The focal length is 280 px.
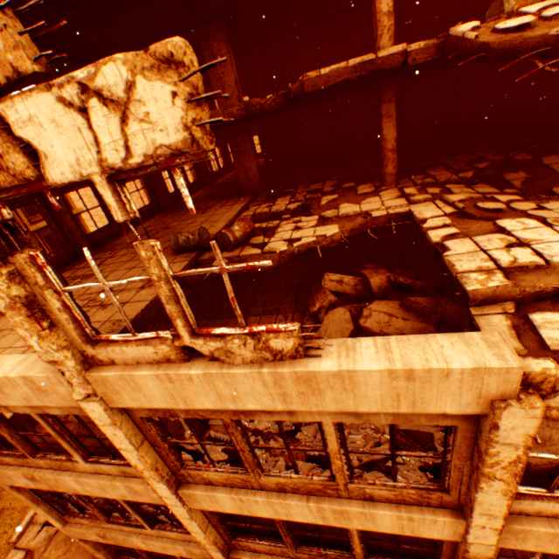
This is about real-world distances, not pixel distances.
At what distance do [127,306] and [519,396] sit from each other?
5.74 m

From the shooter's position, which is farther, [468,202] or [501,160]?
[501,160]

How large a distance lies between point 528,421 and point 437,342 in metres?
1.03

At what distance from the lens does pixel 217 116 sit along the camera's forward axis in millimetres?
7668

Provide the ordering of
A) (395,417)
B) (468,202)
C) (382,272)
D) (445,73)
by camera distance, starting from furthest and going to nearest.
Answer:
(445,73) → (382,272) → (468,202) → (395,417)

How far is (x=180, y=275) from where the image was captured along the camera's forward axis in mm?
2811

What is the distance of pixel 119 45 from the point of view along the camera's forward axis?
30.0 feet

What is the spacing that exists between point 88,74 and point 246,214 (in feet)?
25.0

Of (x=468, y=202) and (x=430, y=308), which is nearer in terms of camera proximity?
(x=430, y=308)

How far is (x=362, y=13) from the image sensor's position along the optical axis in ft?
40.3

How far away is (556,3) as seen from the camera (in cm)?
443

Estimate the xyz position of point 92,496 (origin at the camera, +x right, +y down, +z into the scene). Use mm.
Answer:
(-4637, 5372, 6918)

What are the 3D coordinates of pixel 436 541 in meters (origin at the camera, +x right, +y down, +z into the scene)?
(2.65, 4.42, 4.73)

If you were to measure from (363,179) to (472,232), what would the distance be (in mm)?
5494

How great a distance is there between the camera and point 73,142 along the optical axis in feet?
7.27

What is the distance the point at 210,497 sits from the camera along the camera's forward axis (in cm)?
495

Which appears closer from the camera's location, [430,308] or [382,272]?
[430,308]

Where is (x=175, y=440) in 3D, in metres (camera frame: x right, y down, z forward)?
(-1.70, 2.63, 4.56)

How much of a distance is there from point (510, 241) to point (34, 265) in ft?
20.9

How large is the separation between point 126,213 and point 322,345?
92.7 inches

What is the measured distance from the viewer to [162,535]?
23.0 feet

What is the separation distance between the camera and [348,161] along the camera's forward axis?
13.7 meters

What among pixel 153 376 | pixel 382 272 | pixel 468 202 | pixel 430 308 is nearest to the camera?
pixel 153 376
